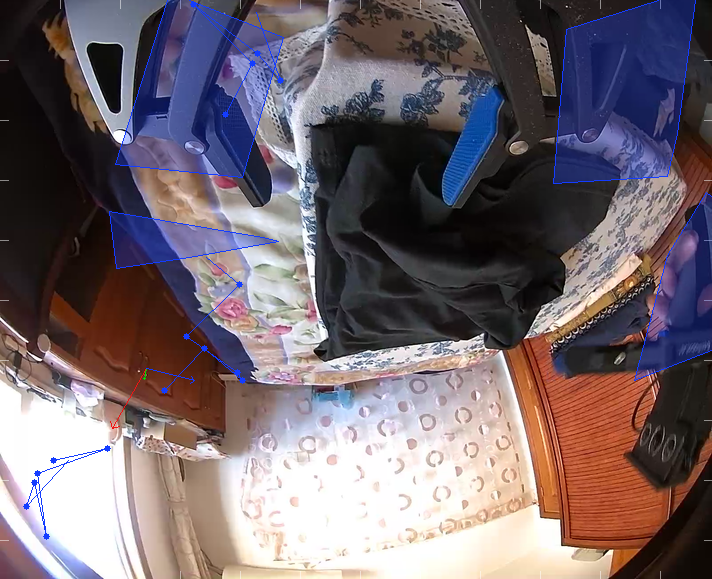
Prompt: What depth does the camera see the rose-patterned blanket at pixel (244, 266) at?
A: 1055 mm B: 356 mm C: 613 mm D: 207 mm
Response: C: 613 mm

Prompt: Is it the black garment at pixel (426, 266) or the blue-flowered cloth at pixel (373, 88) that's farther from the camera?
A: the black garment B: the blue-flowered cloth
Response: A: the black garment

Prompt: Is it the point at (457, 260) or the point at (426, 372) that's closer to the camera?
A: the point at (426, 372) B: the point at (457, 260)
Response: B: the point at (457, 260)

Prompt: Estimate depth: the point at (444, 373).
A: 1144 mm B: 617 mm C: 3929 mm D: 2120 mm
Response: D: 2120 mm

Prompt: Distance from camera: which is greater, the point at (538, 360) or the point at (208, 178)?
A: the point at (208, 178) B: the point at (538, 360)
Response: B: the point at (538, 360)

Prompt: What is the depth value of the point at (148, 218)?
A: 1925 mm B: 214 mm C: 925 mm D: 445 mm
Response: D: 445 mm

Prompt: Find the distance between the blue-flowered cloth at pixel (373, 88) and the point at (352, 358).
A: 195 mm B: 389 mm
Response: B: 389 mm

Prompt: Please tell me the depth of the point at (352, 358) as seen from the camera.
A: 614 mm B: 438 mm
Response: B: 438 mm

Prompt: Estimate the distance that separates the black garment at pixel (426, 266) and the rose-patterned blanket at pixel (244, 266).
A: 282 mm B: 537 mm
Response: B: 537 mm

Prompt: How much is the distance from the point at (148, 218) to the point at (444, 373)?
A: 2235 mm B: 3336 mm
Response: A: 2235 mm

